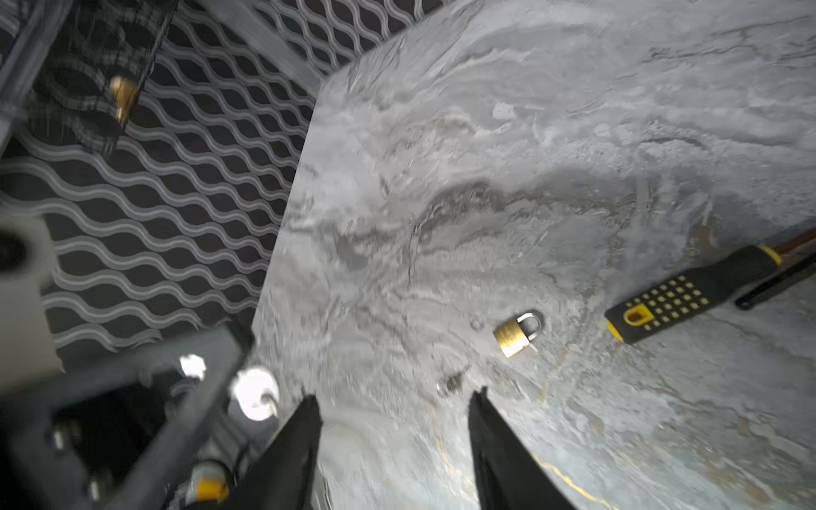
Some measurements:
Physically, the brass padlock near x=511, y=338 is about 4 cm in length.
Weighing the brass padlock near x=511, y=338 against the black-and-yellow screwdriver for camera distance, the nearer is the black-and-yellow screwdriver.
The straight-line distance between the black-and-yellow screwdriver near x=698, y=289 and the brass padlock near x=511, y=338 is 13 cm.
